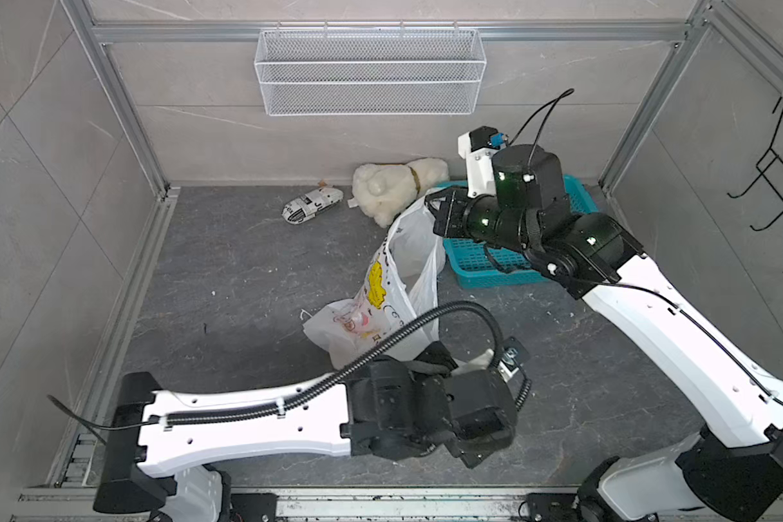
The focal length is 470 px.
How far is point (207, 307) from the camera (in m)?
1.003
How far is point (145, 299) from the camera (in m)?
1.023
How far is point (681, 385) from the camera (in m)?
0.446
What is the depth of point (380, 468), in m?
0.802
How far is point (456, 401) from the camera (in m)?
0.441
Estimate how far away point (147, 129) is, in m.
1.143
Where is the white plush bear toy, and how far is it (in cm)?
(382, 191), 106.4 cm
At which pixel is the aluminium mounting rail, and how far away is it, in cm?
(736, 519), 44.0 cm
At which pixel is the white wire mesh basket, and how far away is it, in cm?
(442, 77), 90.3 cm
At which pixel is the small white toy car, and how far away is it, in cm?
(304, 207), 113.7 cm
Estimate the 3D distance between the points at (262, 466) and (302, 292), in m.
0.353
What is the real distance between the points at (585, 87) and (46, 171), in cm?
110.8
